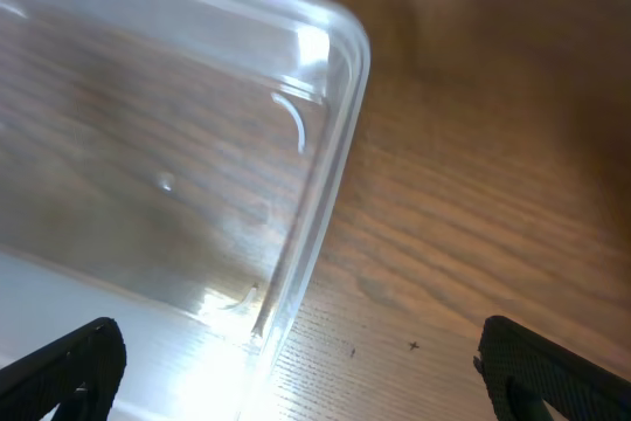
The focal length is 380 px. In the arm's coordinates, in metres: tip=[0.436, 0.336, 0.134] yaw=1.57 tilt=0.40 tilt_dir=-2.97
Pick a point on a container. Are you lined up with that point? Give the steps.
Container: pixel (140, 121)
Going straight down, the gripper lands at: (311, 256)
Offset right in the image ~ -0.110 m
Offset up in the image ~ 0.085 m
Image right, in the arm's axes = (cos(yaw), sin(yaw)) = (cos(1.57), sin(1.57)) = (0.001, 1.000)
Image up, in the arm's axes = (-sin(yaw), cos(yaw)) = (-1.000, 0.001)
Move = offset right * image right + offset up * image up = -0.110 * (0.001, 1.000) + 0.085 * (-1.000, 0.001) = (-0.085, -0.110) m
Target = tip + move = (0.436, 0.336) + (-0.085, -0.110) = (0.351, 0.226) m
Distance to move = sqrt((-0.085)**2 + (-0.110)**2) = 0.139 m
Lined up (within 0.02 m)? 0.139 >= 0.02, so no
